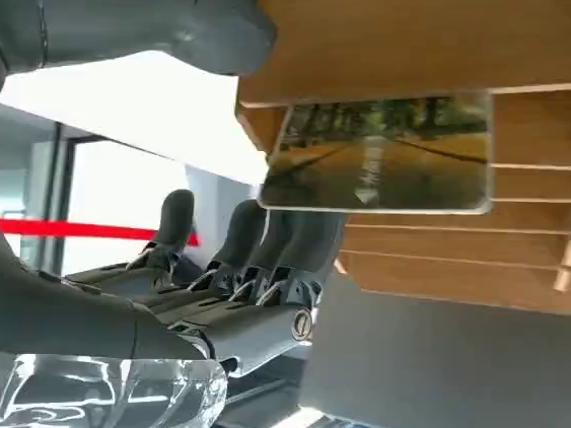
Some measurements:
Camera-wise, pixel (355, 312) or the card at (378, 151), which is closer?
the card at (378, 151)

how far between pixel (554, 281) and the card at (378, 151)
Measure in mm.
~143 mm

Pick the nearer of pixel (554, 281) and pixel (467, 7).
pixel (467, 7)

What distance separates pixel (371, 100) from the camera? Measure in mm.
~120 mm

Determine the distance from pixel (218, 234) to pixel (371, 100). Measure in mm.
~1374 mm

How far does pixel (218, 234) lie from the point of view of this shot? Measure in mm.
~1467 mm

